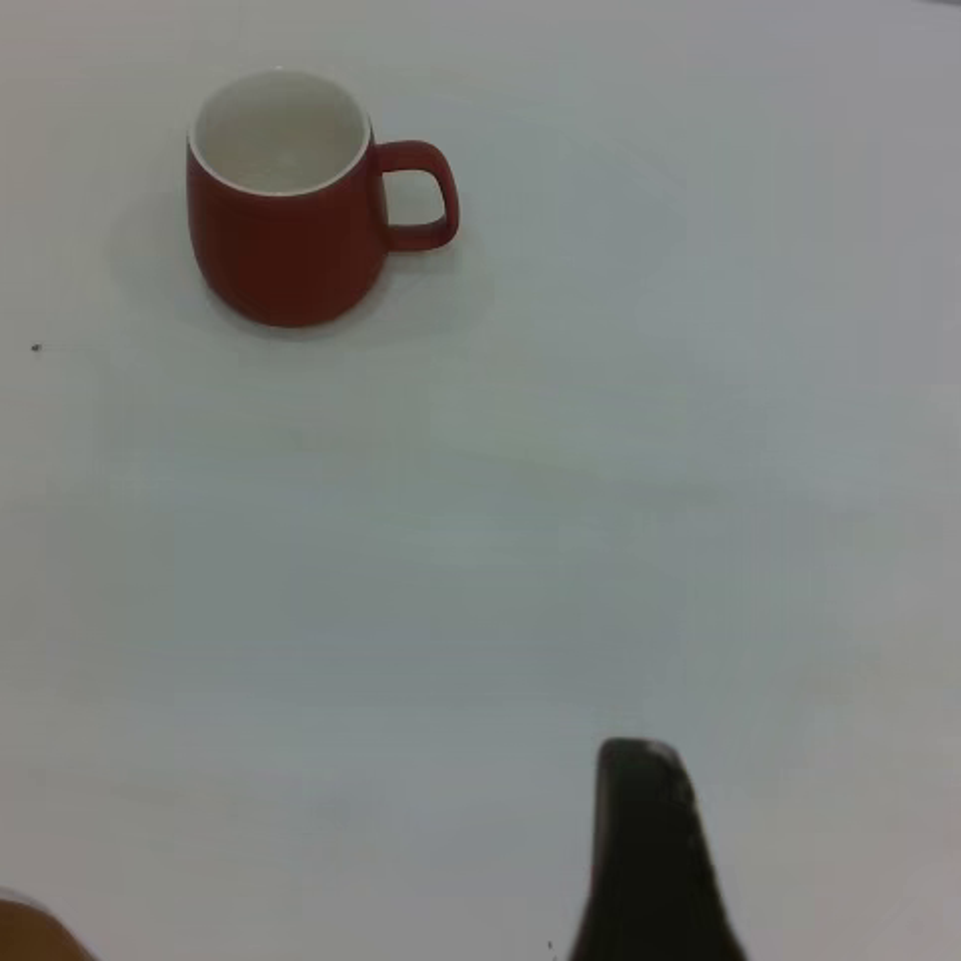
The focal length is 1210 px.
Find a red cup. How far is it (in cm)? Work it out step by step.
Location: (285, 207)
Edge pixels: (231, 82), (372, 289)
Size in pixels = sqrt((372 - 231)^2 + (289 - 82)^2) = 250 px
Actual size: about 10.8 cm
Depth = focal length * actual size / size in pixels = 1210 * 10.8 / 250 = 52.3 cm
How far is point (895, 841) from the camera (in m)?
0.456
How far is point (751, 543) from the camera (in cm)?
51.3
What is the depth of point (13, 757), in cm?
47.1
